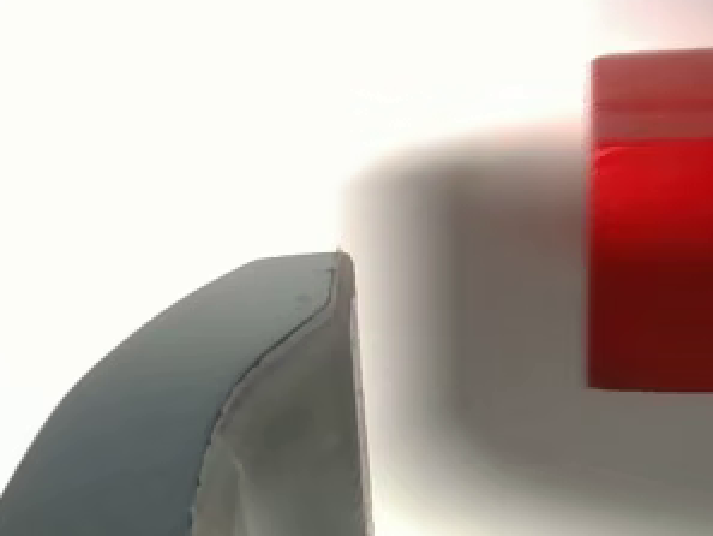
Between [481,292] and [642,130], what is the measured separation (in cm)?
6.4

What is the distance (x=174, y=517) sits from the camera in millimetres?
76

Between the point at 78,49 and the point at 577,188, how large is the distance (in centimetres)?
9.5

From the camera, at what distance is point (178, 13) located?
16.9 cm

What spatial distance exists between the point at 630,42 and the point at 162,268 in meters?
0.101

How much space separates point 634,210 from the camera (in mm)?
124

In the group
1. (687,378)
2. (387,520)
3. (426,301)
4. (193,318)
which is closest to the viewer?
(193,318)

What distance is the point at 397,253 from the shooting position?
18.3 cm

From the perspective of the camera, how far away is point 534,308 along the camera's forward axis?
182 millimetres

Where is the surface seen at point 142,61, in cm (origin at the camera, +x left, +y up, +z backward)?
(3.9, 3.7, -17.4)

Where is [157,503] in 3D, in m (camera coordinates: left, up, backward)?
(0.017, -0.020, -0.078)

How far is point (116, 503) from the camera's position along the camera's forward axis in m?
0.079

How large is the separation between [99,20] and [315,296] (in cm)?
9.2

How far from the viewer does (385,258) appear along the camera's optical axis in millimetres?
184

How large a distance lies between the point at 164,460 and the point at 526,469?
0.437 feet

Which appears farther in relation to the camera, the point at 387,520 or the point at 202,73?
the point at 387,520

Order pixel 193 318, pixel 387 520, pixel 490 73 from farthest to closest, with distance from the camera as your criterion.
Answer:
1. pixel 387 520
2. pixel 490 73
3. pixel 193 318

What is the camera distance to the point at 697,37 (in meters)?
0.153

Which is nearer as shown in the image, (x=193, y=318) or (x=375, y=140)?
(x=193, y=318)

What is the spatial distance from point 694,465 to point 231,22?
127 mm

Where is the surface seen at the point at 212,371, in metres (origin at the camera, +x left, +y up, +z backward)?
(0.014, -0.010, -0.093)

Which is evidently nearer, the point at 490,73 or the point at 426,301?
the point at 490,73

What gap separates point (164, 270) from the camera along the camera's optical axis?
196 millimetres
